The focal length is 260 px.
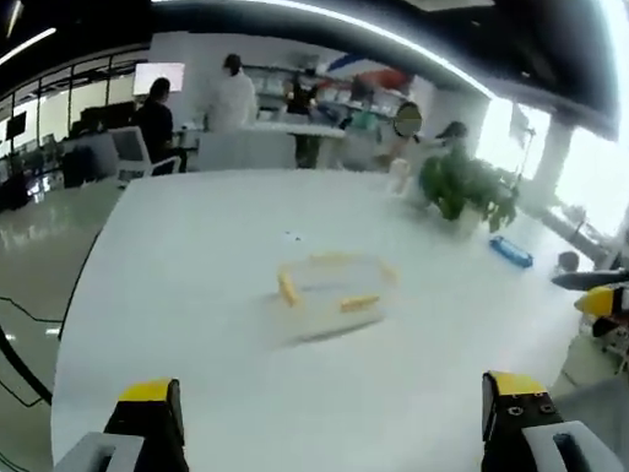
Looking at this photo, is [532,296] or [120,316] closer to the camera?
[120,316]

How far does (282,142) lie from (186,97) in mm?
3961

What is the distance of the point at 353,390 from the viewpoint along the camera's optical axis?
28.9cm

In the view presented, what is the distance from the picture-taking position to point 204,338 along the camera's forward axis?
32.9 cm

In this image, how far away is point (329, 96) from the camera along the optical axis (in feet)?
16.176

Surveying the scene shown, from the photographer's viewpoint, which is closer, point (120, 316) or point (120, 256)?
point (120, 316)

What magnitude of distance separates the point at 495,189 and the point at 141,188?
122.6cm

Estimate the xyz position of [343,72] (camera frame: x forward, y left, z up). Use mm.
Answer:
(4773, -560, 3522)

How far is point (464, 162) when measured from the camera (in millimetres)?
720

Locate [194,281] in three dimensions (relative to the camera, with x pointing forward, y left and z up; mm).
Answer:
(431, 219, -78)

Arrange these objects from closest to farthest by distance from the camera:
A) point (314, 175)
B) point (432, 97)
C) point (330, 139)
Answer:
point (314, 175) → point (330, 139) → point (432, 97)

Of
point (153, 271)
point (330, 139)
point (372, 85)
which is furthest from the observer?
point (372, 85)

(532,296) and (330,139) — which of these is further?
(330,139)

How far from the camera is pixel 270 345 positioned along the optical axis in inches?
13.37

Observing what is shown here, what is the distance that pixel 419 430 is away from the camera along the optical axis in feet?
0.769

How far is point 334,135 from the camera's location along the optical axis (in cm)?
325.2

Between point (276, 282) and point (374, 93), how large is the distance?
15.035 ft

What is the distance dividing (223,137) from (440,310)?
3.355 ft

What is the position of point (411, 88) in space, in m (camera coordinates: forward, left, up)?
(5.248, -2.242, 3.616)

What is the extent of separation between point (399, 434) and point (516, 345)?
1.097ft

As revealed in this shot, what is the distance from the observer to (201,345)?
31.8 centimetres

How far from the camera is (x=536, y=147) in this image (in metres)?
3.203

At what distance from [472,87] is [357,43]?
9.267 ft
